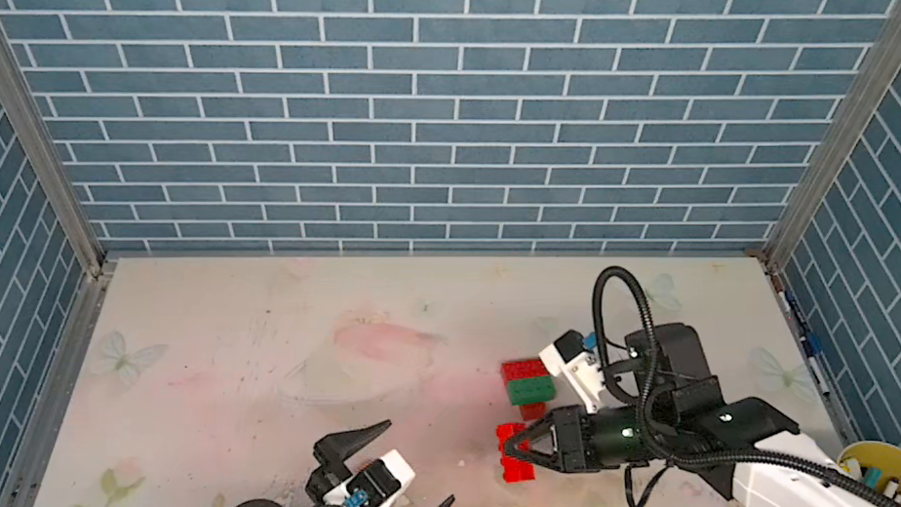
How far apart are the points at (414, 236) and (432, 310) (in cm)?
15.5
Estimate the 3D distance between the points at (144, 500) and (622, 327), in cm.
76.1
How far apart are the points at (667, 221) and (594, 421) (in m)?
0.632
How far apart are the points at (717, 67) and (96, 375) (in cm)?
100.5
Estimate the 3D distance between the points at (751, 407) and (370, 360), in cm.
59.1
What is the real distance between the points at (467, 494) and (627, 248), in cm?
56.5
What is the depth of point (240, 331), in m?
1.134
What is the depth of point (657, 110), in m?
1.054
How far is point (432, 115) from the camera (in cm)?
105.3
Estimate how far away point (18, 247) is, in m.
1.048
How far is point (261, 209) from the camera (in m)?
1.197
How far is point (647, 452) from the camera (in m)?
0.690
